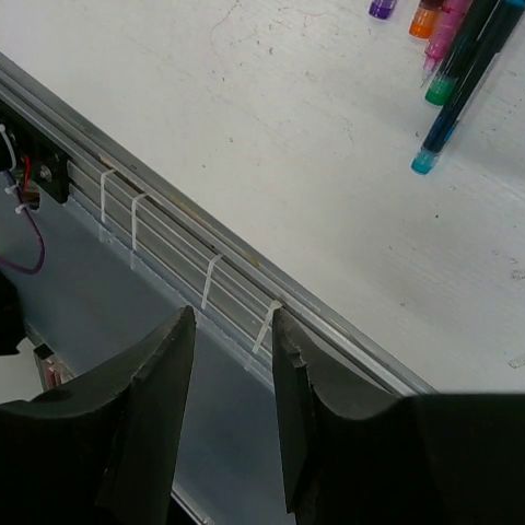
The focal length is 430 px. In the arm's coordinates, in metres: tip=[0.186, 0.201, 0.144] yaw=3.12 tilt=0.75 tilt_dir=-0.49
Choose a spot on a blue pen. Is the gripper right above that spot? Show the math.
Blue pen: at (506, 15)
Where the gripper would land: (393, 199)
Gap right in the image ≈ 0.034 m
Gap up in the image ≈ 0.089 m
Image right, in the arm's axes = (cos(yaw), sin(yaw)) = (cos(3.12), sin(3.12)) = (-1.000, 0.022)
Image up, in the arm's axes = (-sin(yaw), cos(yaw)) = (-0.022, -1.000)
Move = gap right × image right + gap up × image up = 0.034 × (-1.000, 0.022) + 0.089 × (-0.022, -1.000) = (-0.036, -0.088) m
Target = tip + move = (0.186, 0.201) + (-0.036, -0.088) = (0.150, 0.113) m
Distance to move = √((-0.036)² + (-0.088)²) = 0.095 m
Lined up (within 0.02 m)? 0.095 ≥ 0.02, so no
